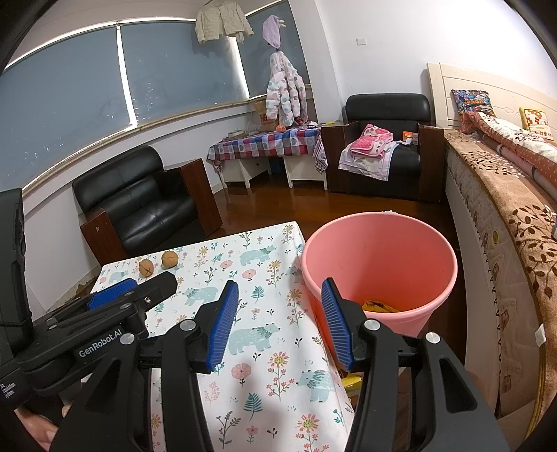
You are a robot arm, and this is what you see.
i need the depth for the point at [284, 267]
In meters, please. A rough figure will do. Close to 0.3 meters.
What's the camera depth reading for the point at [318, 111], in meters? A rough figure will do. Maybe 1.9 meters.
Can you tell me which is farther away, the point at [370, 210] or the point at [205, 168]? It's the point at [205, 168].
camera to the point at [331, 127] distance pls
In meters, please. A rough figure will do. It's about 1.4 meters away.
